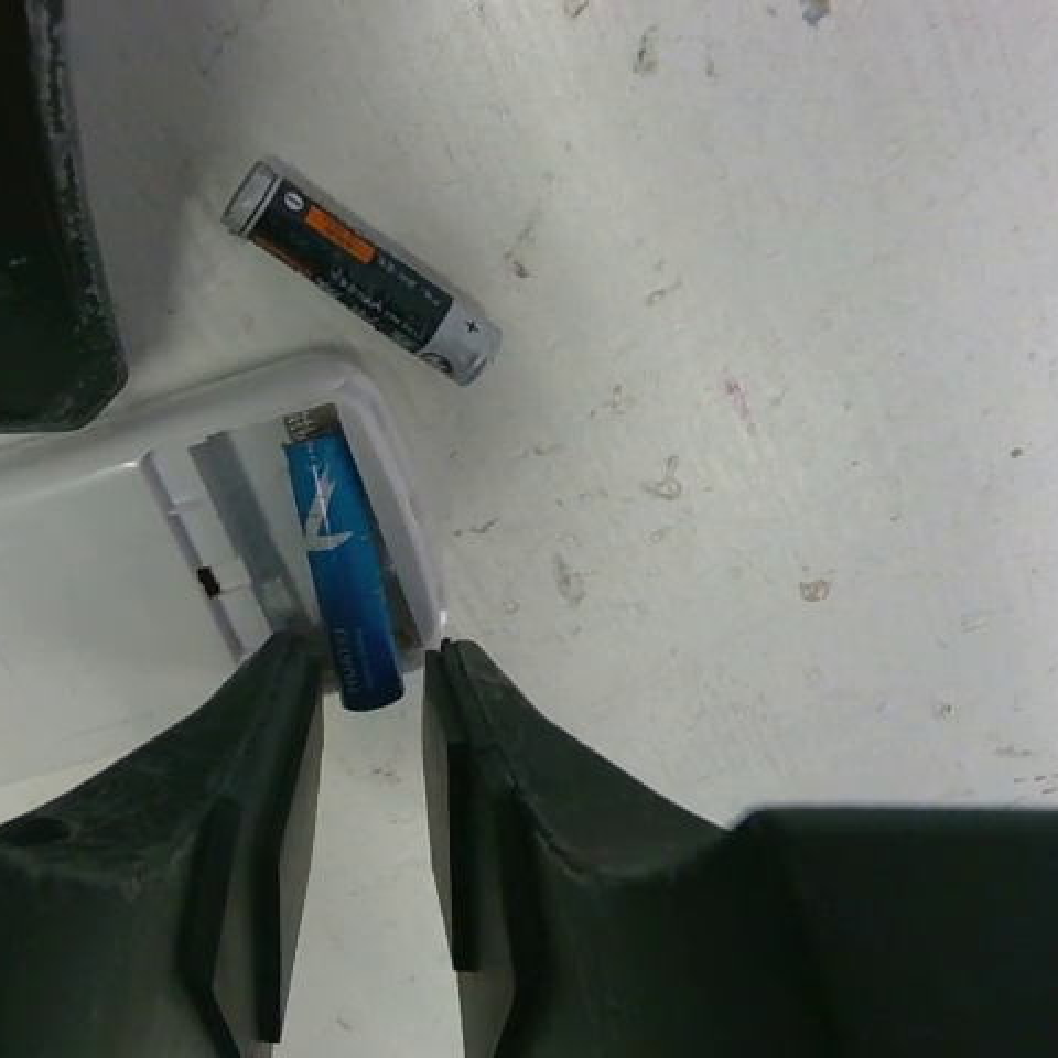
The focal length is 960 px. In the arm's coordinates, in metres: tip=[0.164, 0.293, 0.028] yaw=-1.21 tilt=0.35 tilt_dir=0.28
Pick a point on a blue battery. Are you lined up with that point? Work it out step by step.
Blue battery: at (329, 486)
Going straight down, the gripper lands at: (370, 644)
Error right in the picture ≈ -0.006 m
Error up in the picture ≈ 0.028 m
Picture right, in the arm's axes = (cos(yaw), sin(yaw)) = (cos(-1.21), sin(-1.21)) = (0.353, -0.936)
Picture up, in the arm's axes = (-sin(yaw), cos(yaw)) = (0.936, 0.353)
Move = error right × picture right + error up × picture up = -0.006 × (0.353, -0.936) + 0.028 × (0.936, 0.353) = (0.024, 0.015) m
Goal = tip + move = (0.164, 0.293) + (0.024, 0.015) = (0.188, 0.308) m
Distance to move = √(0.024² + 0.015²) = 0.028 m
Lined up (within 0.02 m)? 0.028 ≥ 0.02, so no
